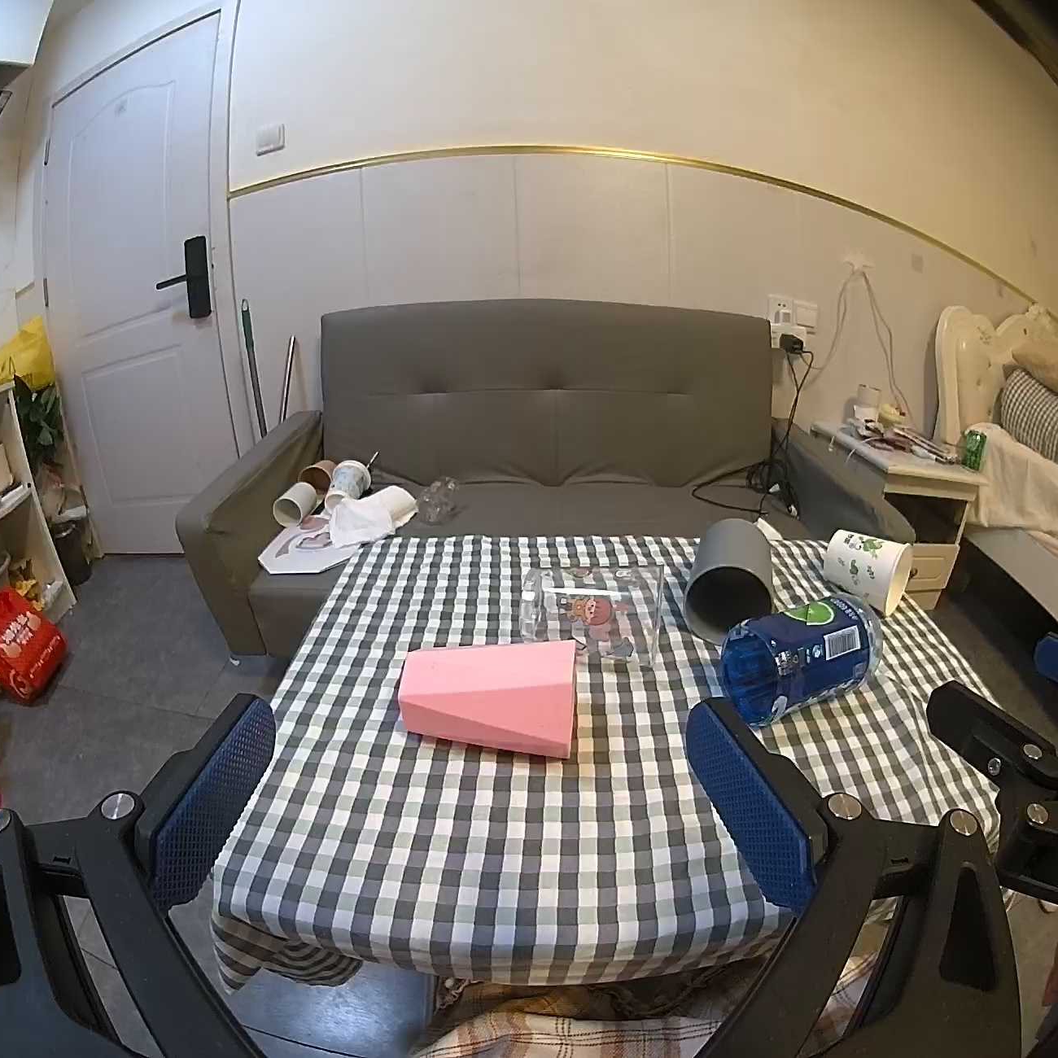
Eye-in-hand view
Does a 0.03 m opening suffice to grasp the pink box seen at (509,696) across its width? nope
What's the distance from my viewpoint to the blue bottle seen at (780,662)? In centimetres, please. About 24.9 cm.
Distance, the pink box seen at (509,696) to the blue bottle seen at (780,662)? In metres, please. My estimate is 0.160 m.
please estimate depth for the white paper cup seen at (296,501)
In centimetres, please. Estimated at 104.3 cm.
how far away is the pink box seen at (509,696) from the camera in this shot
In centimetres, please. It's roughly 25.6 cm from the lens.
